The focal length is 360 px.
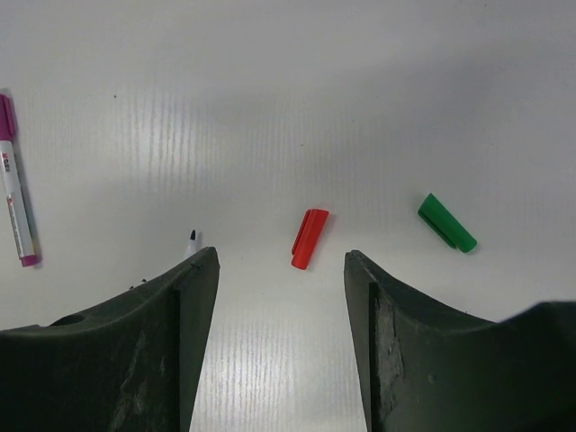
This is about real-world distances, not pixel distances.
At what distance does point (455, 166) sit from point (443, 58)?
0.071m

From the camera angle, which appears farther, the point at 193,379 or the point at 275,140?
the point at 275,140

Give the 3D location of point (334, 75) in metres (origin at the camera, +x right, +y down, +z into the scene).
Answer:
(0.027, -0.094, 0.240)

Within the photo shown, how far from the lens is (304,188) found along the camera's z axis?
0.789 ft

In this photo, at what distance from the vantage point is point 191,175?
0.254m

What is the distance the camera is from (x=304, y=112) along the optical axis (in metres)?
0.242

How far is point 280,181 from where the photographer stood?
0.798 ft

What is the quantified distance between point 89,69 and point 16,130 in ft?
0.257

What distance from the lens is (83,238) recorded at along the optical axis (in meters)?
0.266

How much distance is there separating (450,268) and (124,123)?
0.252 m

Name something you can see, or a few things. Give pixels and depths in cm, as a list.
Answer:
- magenta pen (16, 193): 27.0 cm
- red cap (310, 238): 23.2 cm
- green cap (447, 222): 21.7 cm

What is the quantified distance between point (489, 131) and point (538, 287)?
0.101 m

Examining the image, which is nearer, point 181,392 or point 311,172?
point 181,392

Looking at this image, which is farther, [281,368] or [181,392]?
[281,368]

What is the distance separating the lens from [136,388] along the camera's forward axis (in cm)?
7.2

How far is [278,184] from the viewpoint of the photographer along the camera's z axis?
243 millimetres

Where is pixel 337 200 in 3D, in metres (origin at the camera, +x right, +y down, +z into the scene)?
(0.029, -0.009, 0.237)

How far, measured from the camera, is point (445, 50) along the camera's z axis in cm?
22.8
